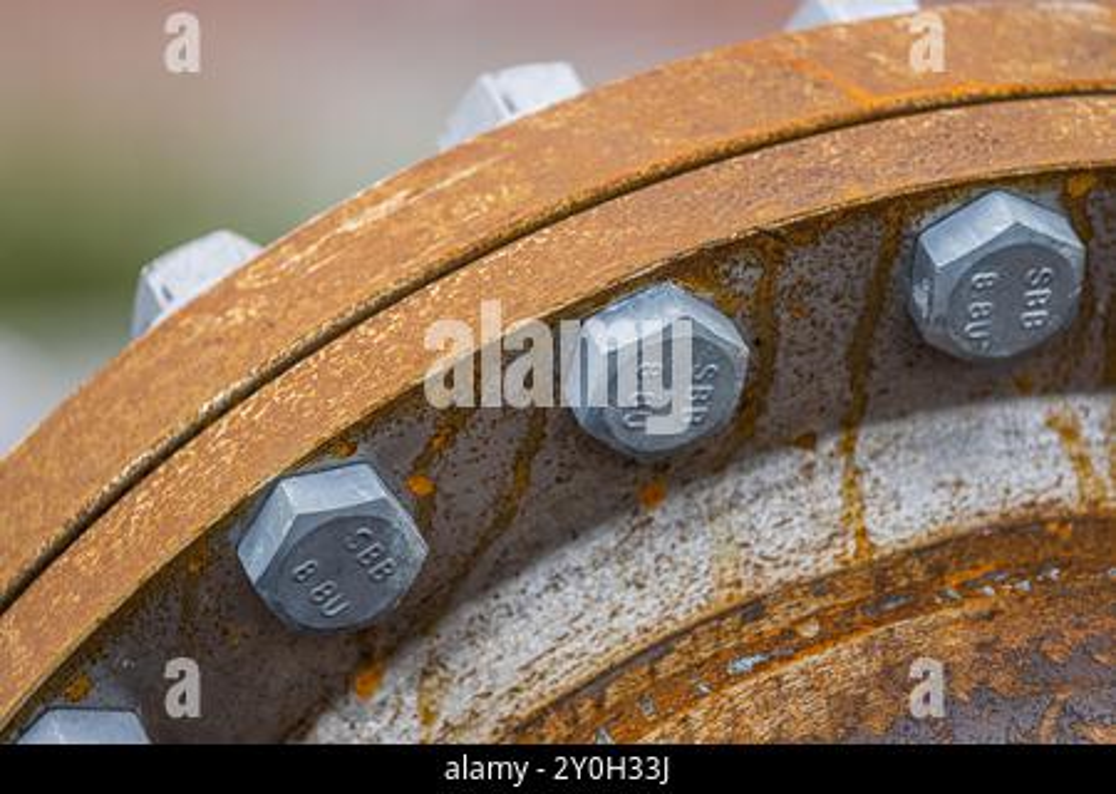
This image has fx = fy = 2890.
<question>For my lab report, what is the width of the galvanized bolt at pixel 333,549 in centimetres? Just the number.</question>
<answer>2.8</answer>
